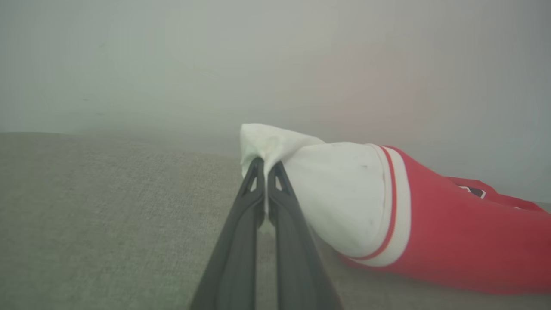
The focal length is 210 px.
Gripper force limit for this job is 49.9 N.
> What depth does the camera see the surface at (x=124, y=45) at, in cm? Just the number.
33.5
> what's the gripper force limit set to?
The gripper force limit is 49.9 N.
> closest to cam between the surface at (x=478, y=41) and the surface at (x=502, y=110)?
surface at (x=478, y=41)
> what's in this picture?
A gripper is holding the end of a red and white piece of fabric over a grey surface, with a pale wall behind.
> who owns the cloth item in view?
Can't tell who owns it from the photo.
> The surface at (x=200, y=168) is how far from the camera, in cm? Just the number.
24.0
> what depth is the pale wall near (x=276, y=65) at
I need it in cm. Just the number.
34.3
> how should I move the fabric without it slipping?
Keep a firm pinch, lift slowly.
